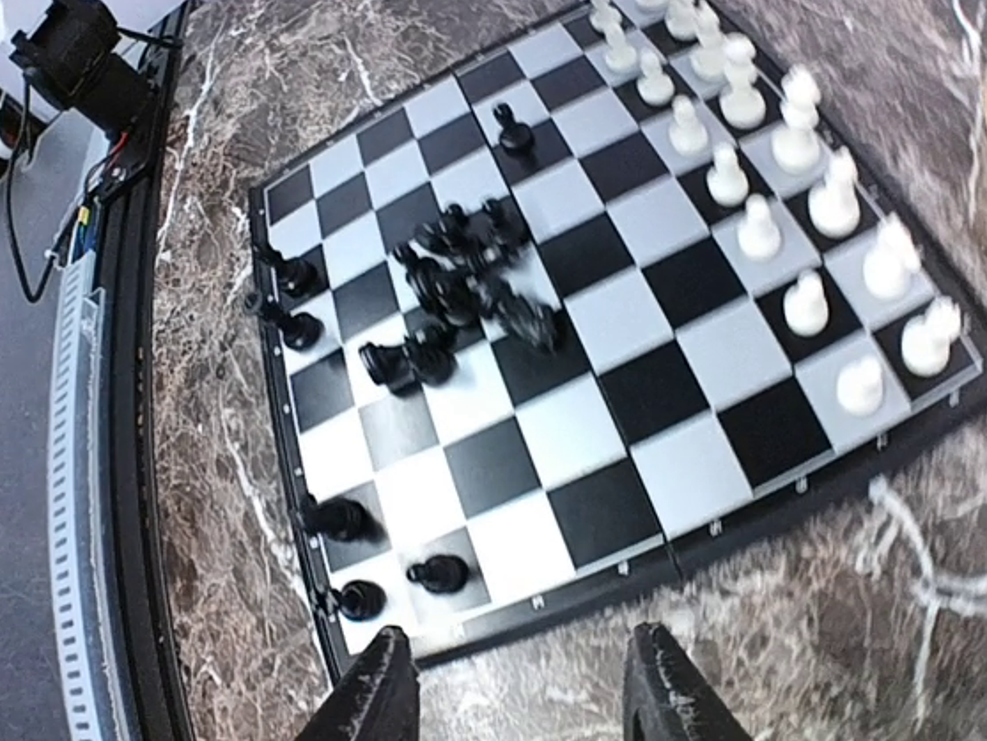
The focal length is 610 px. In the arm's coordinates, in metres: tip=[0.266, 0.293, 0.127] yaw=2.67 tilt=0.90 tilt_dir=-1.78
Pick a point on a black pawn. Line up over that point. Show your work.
Black pawn: at (442, 575)
Spot straight below the gripper: (628, 620)
Offset right in the image: about -0.061 m
Offset up in the image: about 0.017 m
Image right, in the arm's axes = (cos(yaw), sin(yaw)) = (cos(2.67), sin(2.67)) = (-0.891, 0.454)
Image up, in the arm's axes = (-sin(yaw), cos(yaw)) = (-0.454, -0.891)
Move = offset right * image right + offset up * image up = -0.061 * (-0.891, 0.454) + 0.017 * (-0.454, -0.891) = (0.047, -0.043) m
New position = tip + move = (0.266, 0.293) + (0.047, -0.043) = (0.313, 0.250) m
Length of the move = sqrt(0.047^2 + (-0.043)^2) = 0.064 m
Lined up before moving (within 0.02 m)? 0.064 >= 0.02, so no
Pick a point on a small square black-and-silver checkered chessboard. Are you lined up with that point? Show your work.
Small square black-and-silver checkered chessboard: at (596, 468)
Spot straight below the gripper: (628, 620)
Offset right in the image: about -0.007 m
Offset up in the image: about 0.053 m
Image right, in the arm's axes = (cos(yaw), sin(yaw)) = (cos(2.67), sin(2.67)) = (-0.891, 0.454)
Image up, in the arm's axes = (-sin(yaw), cos(yaw)) = (-0.454, -0.891)
Move = offset right * image right + offset up * image up = -0.007 * (-0.891, 0.454) + 0.053 * (-0.454, -0.891) = (-0.018, -0.050) m
New position = tip + move = (0.266, 0.293) + (-0.018, -0.050) = (0.248, 0.243) m
Length of the move = sqrt((-0.018)^2 + (-0.050)^2) = 0.053 m
Lined up (within 0.02 m)? 0.053 >= 0.02, so no
